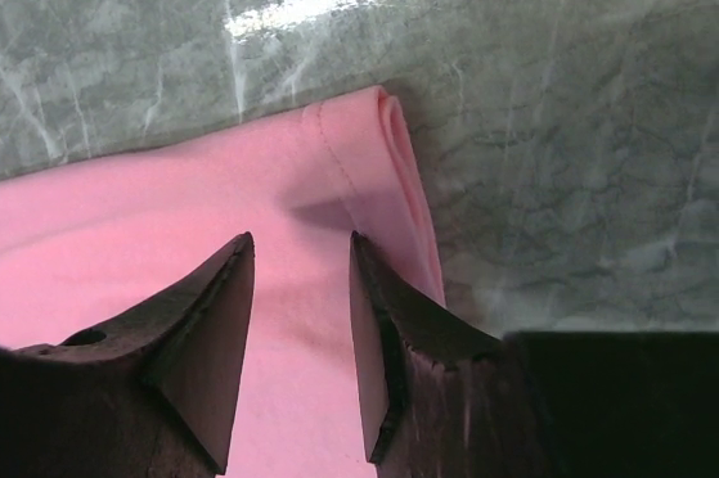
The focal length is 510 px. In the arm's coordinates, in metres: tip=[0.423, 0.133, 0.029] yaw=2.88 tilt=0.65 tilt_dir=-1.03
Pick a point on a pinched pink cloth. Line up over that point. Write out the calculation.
Pinched pink cloth: at (22, 261)
Where the gripper would land: (317, 230)
Gap right in the image ≈ -0.161 m
Gap up in the image ≈ -0.059 m
Image right, in the arm's axes = (cos(yaw), sin(yaw)) = (cos(2.88), sin(2.88)) = (-0.966, 0.259)
Image up, in the arm's axes = (-sin(yaw), cos(yaw)) = (-0.259, -0.966)
Move = gap right × image right + gap up × image up = -0.161 × (-0.966, 0.259) + (-0.059) × (-0.259, -0.966) = (0.171, 0.015) m
New position = tip + move = (0.423, 0.133) + (0.171, 0.015) = (0.594, 0.148) m
Length of the move = √(0.171² + 0.015²) = 0.172 m
Lined up already (within 0.02 m)? 0.172 ≥ 0.02, so no
